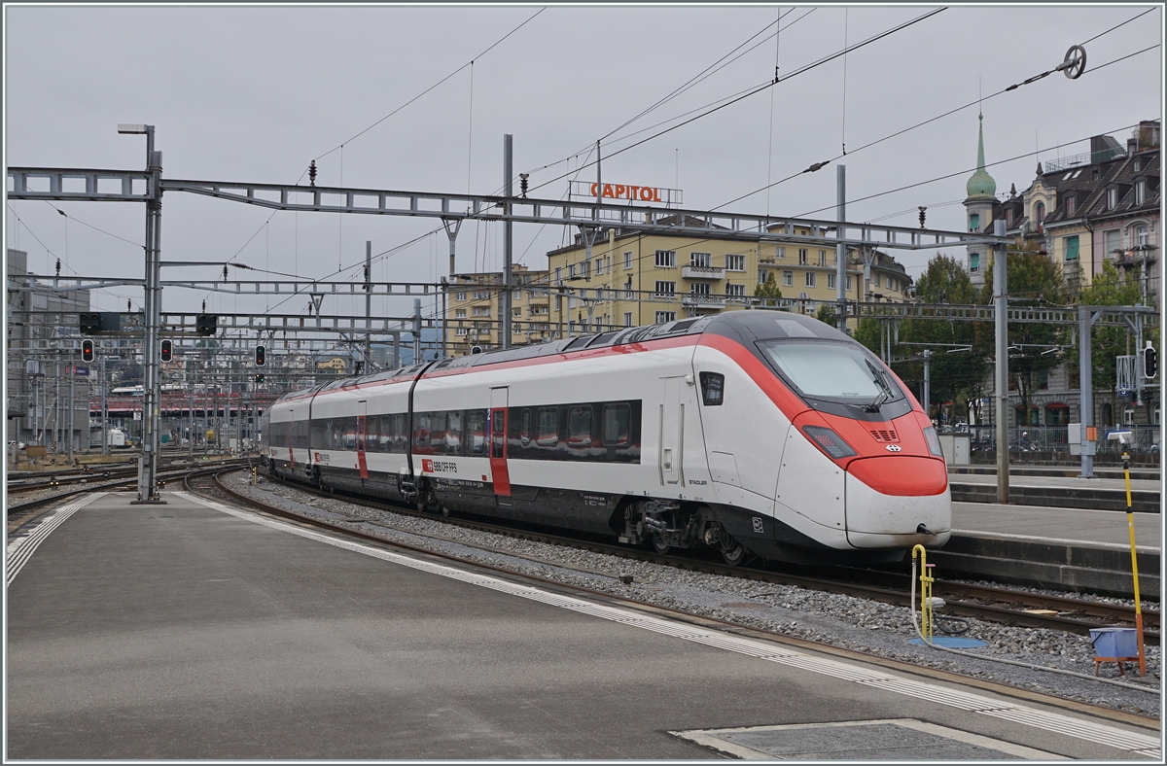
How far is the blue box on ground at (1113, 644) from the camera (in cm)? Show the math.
Opposite edges: (1092, 642), (1137, 642)
Real size ≈ 34.8 cm
Size in pixels = 1137 - 1092 = 45 px
Focal length ≈ 1170 px
Distance = focal length × real size / size in pixels = 1170 × 34.8 / 45 = 904.8 cm
